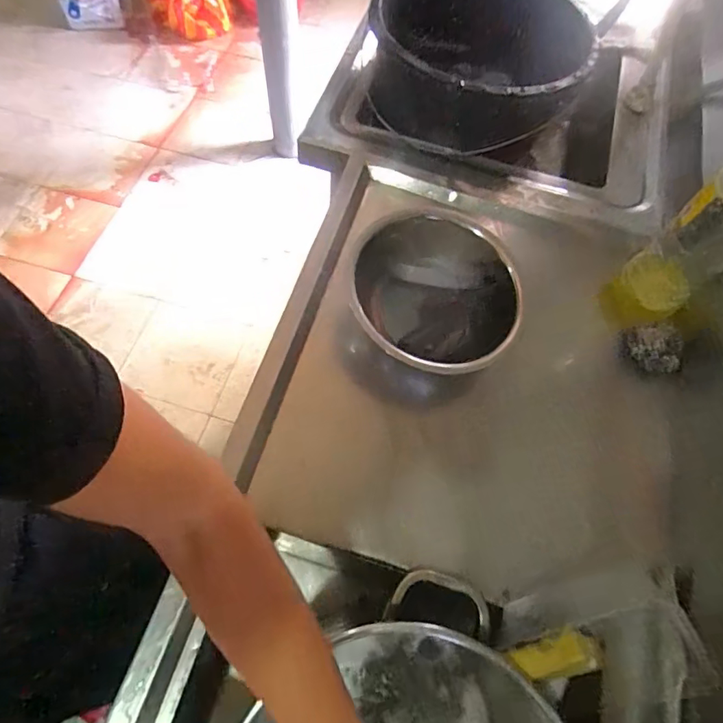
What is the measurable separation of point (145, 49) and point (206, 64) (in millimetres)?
228

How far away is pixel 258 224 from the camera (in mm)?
1738

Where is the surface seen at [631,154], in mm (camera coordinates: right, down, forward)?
(445, -343, 829)

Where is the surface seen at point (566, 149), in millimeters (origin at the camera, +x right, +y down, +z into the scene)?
(490, -511, 1201)

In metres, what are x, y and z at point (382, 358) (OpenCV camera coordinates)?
(0.027, -0.005, 0.657)

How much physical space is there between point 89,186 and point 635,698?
6.317 ft

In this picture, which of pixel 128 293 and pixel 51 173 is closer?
pixel 128 293

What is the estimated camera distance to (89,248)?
63.39 inches

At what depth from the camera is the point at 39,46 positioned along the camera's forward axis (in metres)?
2.049

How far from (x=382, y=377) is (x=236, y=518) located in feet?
1.286

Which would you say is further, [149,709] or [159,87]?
[159,87]

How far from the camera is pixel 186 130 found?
1759mm

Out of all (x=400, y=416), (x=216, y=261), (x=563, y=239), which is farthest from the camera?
(x=216, y=261)

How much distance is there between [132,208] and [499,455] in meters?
1.489

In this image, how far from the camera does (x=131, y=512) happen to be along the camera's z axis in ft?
0.822

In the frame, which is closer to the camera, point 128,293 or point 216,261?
point 128,293

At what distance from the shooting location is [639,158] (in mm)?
830

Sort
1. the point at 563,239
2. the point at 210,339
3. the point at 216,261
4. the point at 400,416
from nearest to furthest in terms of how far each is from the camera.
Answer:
the point at 400,416
the point at 563,239
the point at 210,339
the point at 216,261

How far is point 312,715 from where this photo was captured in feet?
0.967

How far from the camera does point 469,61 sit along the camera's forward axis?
873mm

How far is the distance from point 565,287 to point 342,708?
0.688 metres

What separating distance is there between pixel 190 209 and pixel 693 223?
5.084 feet

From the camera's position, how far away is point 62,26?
2034mm
